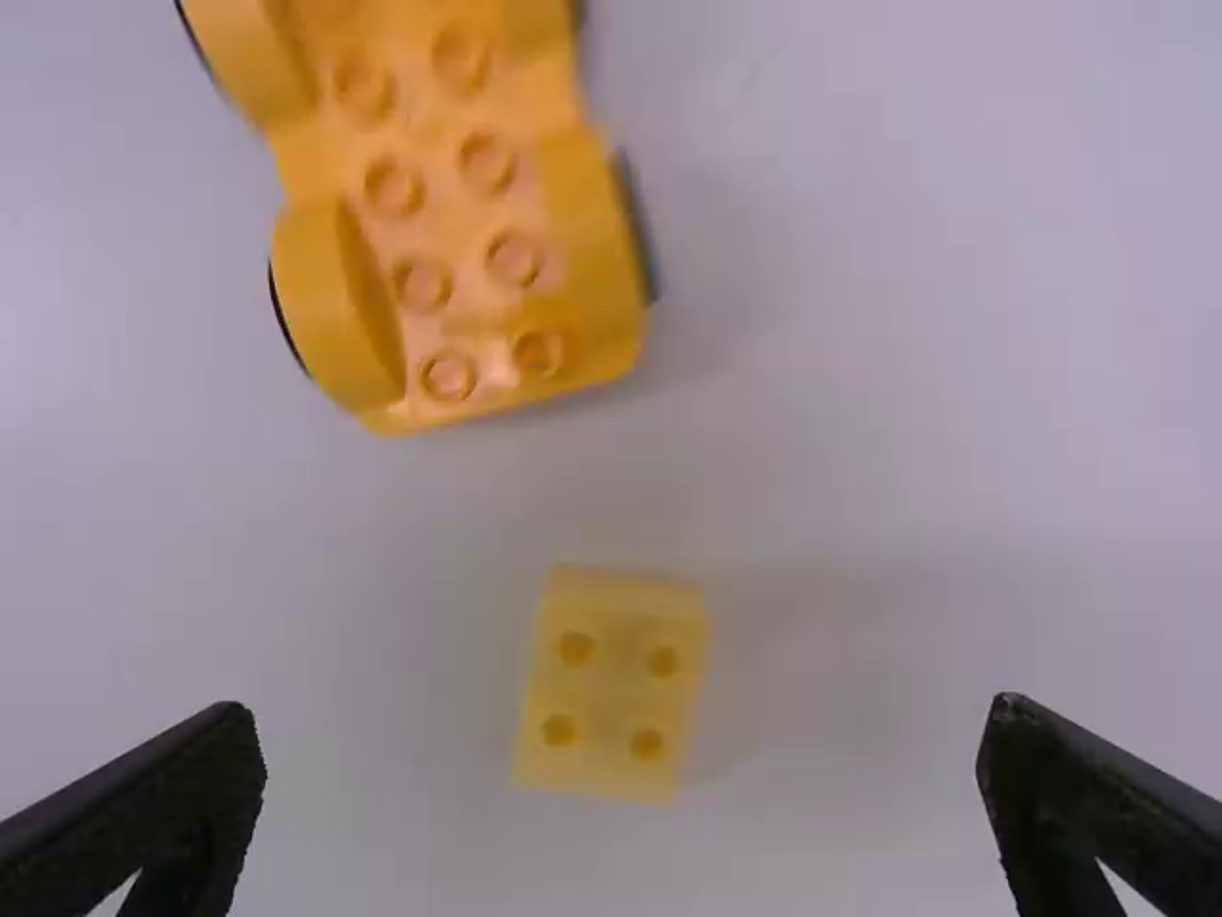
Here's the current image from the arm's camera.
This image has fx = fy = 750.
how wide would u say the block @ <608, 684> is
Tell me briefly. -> The block @ <608, 684>: about 1.3 in.
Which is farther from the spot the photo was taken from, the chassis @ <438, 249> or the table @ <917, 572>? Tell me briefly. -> I'd go with the table.
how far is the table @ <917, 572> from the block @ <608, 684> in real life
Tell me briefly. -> About 2.8 in apart.
